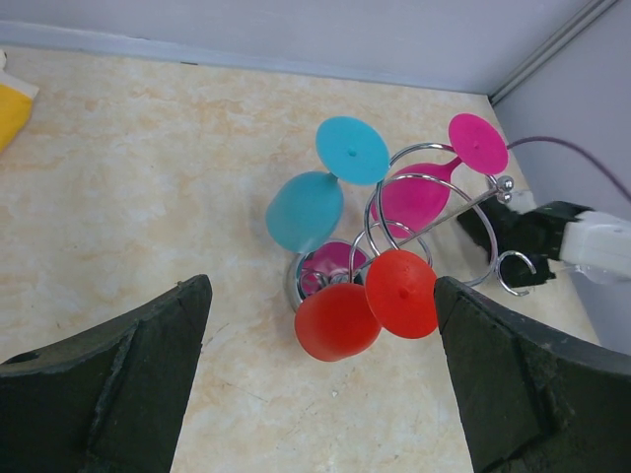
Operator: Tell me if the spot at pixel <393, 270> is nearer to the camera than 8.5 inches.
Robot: No.
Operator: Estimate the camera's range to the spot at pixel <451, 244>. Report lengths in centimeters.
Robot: 69.2 centimeters or so.
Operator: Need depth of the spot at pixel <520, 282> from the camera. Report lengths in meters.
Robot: 0.623 meters from the camera.
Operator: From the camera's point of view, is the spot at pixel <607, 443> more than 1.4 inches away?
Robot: Yes.
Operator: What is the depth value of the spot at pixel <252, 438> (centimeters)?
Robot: 44.8 centimeters or so.
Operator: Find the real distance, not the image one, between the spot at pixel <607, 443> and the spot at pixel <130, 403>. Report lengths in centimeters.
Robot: Roughly 9.6 centimeters.
